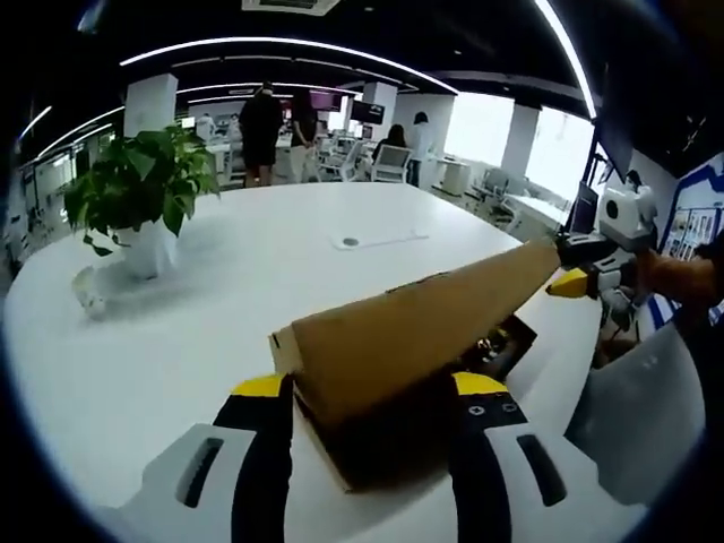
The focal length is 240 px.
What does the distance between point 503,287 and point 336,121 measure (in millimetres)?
5993

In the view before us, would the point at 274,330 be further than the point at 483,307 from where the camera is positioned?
Yes

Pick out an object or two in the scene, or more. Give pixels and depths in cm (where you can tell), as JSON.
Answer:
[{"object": "shoe box", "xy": [396, 441]}, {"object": "white table", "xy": [226, 294], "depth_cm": 36.7}]

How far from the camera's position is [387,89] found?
5.31 m

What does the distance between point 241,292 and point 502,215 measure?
4590mm

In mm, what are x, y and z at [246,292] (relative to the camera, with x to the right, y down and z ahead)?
(-219, 40, 381)

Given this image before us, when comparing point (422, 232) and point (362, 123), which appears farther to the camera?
point (362, 123)

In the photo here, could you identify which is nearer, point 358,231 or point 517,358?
point 517,358

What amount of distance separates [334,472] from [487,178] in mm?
5187

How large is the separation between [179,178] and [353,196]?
68.8cm

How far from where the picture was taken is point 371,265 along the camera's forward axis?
0.52 metres

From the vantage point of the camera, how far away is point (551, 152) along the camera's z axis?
3326 mm

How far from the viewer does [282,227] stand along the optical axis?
608 millimetres

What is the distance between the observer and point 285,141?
2919 mm

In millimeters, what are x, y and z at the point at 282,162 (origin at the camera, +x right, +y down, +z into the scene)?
(-1148, -1401, 2757)

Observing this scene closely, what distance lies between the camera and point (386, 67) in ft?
13.71

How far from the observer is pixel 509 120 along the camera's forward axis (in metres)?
3.84

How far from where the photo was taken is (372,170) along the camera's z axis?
2946 millimetres
